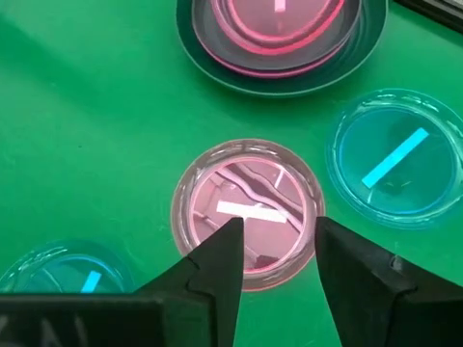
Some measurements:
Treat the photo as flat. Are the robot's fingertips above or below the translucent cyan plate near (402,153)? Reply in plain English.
The robot's fingertips appear below the translucent cyan plate near (402,153) in the photo.
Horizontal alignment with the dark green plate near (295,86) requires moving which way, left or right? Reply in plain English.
Relative to my fingers, the dark green plate near (295,86) is on my right.
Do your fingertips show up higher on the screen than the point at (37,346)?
Yes.
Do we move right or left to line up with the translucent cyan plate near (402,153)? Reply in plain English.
The lateral correction needed for the translucent cyan plate near (402,153) is to the right.
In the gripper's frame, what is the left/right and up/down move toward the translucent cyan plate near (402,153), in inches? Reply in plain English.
Aligning the claw with the translucent cyan plate near (402,153) in the gripper's frame takes 6.3 inches right and 1.7 inches down.
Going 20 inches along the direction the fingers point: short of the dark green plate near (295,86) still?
No
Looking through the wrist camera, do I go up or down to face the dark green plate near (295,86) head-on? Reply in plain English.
For the jaws to point directly at the dark green plate near (295,86), the camera frame direction is up.
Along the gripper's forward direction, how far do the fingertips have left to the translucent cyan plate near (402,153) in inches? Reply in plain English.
Along the tool axis, the translucent cyan plate near (402,153) sits beyond the tool tip by 9.3 inches.
